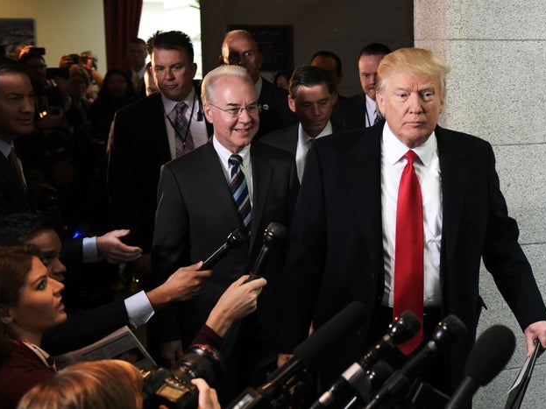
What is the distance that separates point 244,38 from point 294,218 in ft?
7.08

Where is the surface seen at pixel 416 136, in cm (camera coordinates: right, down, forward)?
(41, -19, 239)

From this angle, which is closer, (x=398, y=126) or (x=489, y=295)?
(x=398, y=126)

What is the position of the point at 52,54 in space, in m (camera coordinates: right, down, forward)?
(-3.33, -2.26, 12.76)

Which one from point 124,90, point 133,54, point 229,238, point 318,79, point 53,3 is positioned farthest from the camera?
point 53,3

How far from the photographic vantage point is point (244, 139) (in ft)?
9.78

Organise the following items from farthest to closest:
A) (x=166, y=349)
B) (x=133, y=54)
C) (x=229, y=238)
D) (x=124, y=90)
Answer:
(x=133, y=54) > (x=124, y=90) > (x=166, y=349) > (x=229, y=238)

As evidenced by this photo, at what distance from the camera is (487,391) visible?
3449 millimetres

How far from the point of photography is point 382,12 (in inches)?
301

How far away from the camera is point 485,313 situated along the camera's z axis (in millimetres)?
3348

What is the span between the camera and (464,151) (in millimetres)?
2484

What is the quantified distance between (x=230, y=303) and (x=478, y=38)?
1.63m

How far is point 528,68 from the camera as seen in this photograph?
330 centimetres

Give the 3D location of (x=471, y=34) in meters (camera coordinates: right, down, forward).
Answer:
(0.76, -0.65, 3.22)

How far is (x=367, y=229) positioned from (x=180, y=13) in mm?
11522

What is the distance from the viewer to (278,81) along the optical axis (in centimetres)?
687

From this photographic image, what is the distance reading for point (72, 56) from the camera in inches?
390

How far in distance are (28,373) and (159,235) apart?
1.09 meters

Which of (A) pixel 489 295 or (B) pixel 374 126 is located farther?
(A) pixel 489 295

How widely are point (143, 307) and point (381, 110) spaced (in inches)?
37.0

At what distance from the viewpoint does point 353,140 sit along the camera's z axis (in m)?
2.53

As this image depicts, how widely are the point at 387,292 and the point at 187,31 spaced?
1099cm

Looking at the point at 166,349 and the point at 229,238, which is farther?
the point at 166,349
